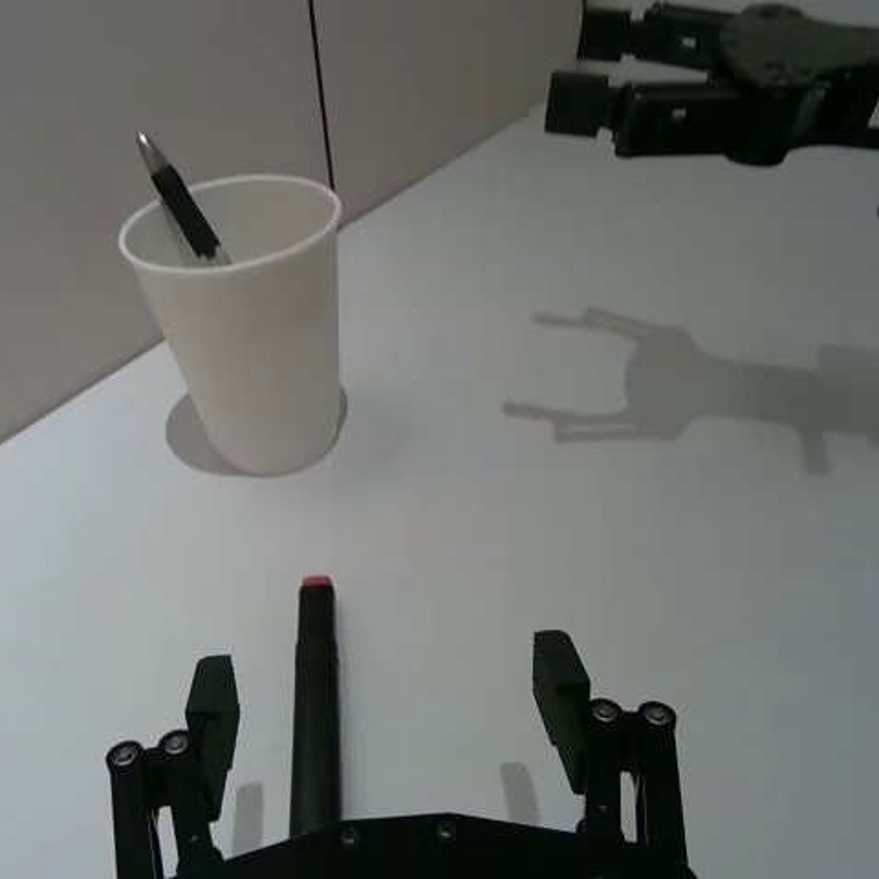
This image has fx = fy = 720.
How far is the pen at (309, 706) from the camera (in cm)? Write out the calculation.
Physical size ~ 1.5 cm
Edge pixels: (293, 706), (339, 706)
Apparent size = 339 - 293 = 46 px
Depth = focal length * physical size / apparent size = 720 * 1.5 / 46 = 23.5 cm
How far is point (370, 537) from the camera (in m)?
0.308
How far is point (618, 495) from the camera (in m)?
0.317
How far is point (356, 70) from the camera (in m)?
0.495
